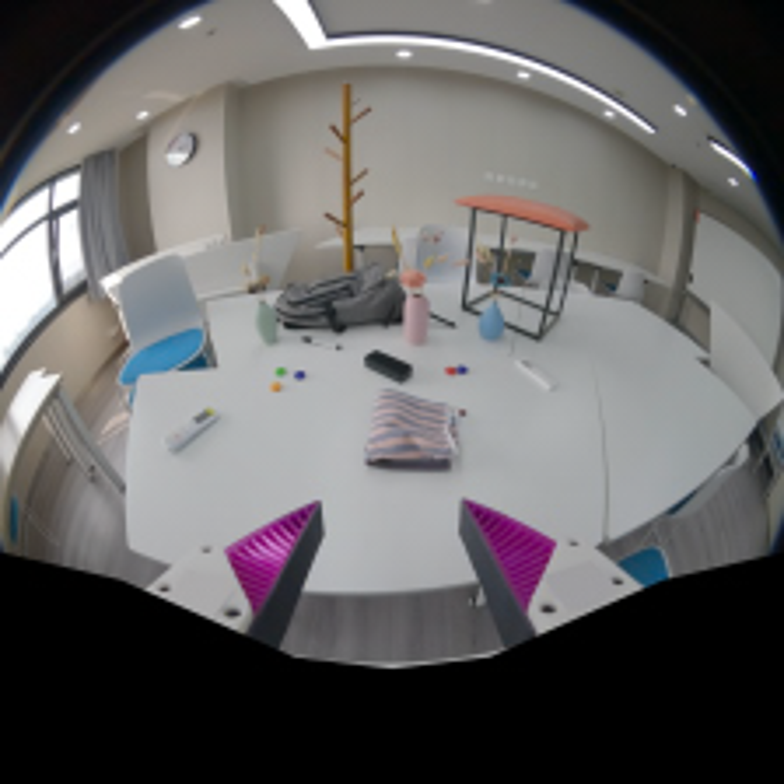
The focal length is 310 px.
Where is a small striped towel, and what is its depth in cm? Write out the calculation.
Pixel: (407, 432)
Edge pixels: (374, 425), (456, 442)
Span in pixels = sqrt((456 - 374)^2 + (442 - 425)^2) = 84 px
Actual span ≈ 16.6 cm
Depth = focal length * actual span / span in pixels = 310 * 16.6 / 84 = 61.3 cm
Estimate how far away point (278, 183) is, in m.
2.270
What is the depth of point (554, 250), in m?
2.224
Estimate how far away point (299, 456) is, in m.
0.595
